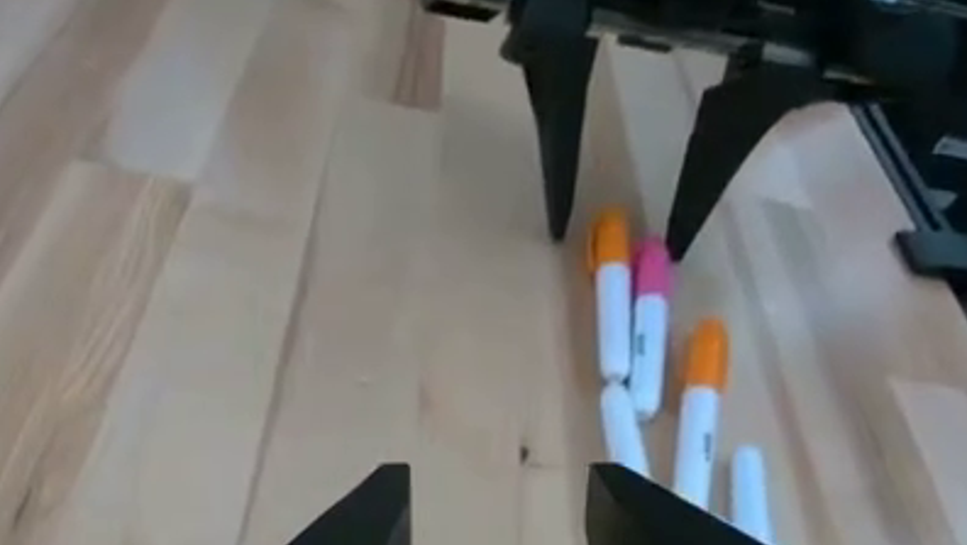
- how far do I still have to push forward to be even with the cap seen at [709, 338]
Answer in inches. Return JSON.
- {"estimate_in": 6.5}
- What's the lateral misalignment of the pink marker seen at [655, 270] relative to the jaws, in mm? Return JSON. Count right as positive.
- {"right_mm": 70}
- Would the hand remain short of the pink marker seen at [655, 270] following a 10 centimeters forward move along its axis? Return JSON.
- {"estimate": true}
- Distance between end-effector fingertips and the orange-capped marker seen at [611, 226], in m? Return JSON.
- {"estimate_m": 0.218}
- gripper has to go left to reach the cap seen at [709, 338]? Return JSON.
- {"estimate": false}
